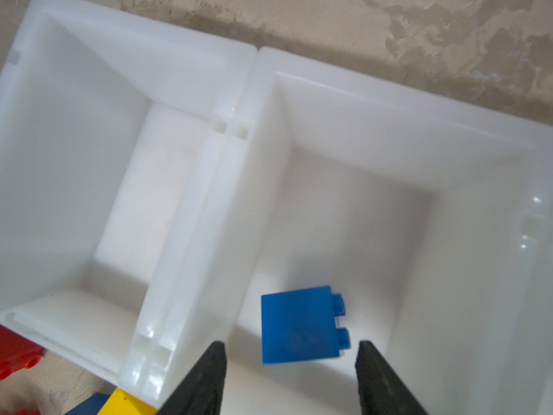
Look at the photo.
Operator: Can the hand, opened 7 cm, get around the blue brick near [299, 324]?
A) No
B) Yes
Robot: B) Yes
